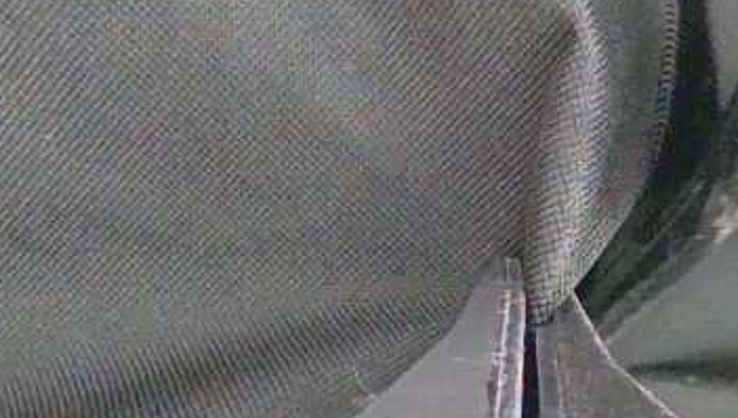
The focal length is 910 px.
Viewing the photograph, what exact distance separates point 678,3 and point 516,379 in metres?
0.079

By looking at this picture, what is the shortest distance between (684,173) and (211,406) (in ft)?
0.283

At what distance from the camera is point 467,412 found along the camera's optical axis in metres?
0.087

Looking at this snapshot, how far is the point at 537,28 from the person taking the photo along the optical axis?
13.8cm

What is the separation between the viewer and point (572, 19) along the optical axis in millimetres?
134

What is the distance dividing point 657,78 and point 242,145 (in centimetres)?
6.6

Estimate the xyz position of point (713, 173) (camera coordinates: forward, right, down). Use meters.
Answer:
(0.125, 0.050, -0.005)

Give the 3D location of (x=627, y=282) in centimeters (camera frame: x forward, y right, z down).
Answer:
(14.5, 4.2, 1.2)

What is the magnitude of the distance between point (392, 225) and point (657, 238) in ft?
0.140

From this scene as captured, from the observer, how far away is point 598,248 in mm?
129

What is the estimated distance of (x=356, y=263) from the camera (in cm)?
15.1

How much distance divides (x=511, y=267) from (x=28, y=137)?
74 mm

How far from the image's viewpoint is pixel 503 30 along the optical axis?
0.140m

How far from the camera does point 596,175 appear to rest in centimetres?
12.7

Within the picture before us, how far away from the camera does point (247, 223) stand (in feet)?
0.496

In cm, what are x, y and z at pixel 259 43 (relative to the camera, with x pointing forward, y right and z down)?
(14.5, -1.6, -2.6)

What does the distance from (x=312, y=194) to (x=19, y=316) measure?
0.047 metres

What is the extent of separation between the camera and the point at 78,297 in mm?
151
